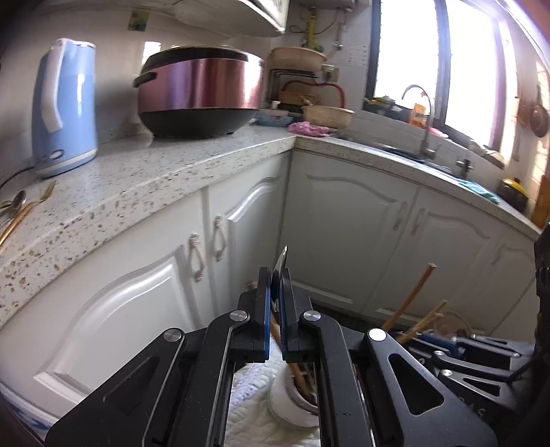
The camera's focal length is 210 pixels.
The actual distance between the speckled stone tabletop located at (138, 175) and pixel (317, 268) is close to 0.79 metres.
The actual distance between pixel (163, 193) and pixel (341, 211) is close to 0.62 metres.
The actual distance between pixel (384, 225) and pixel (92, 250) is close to 0.77 metres.
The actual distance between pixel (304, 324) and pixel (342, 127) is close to 1.00 metres.
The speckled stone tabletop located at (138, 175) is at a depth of 0.21 metres.
